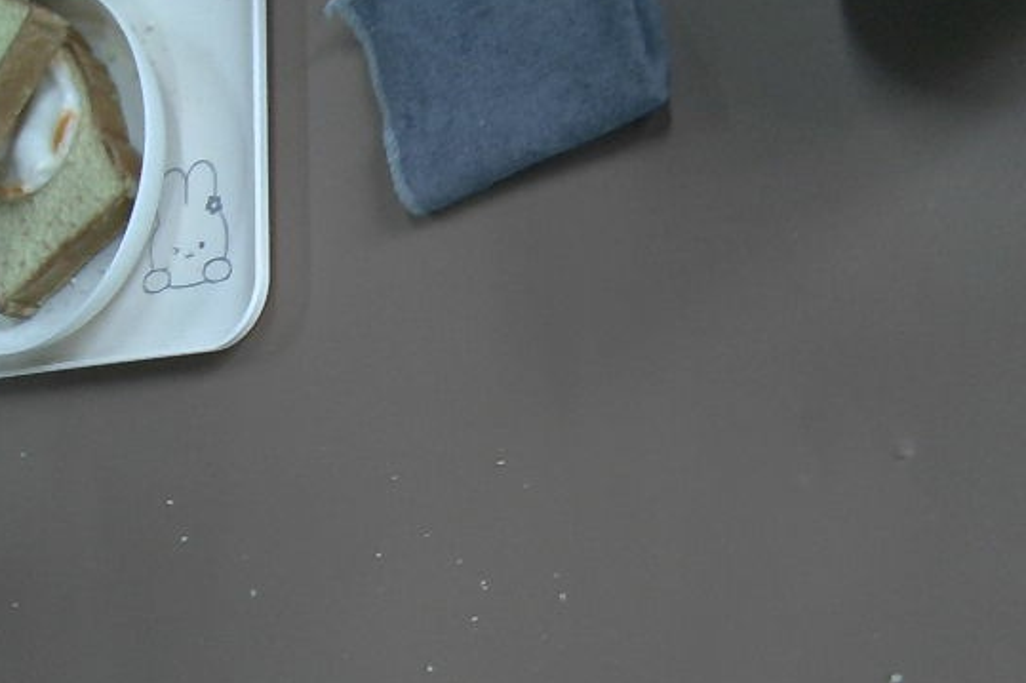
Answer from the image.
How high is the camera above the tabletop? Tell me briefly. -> The camera is at 32.3 cm.
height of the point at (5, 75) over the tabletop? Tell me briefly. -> It's 4.7 cm up.
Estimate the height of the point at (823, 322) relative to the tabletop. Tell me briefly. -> Its height is 0.0 cm.
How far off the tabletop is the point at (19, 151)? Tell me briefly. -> Its height is 2.6 cm.
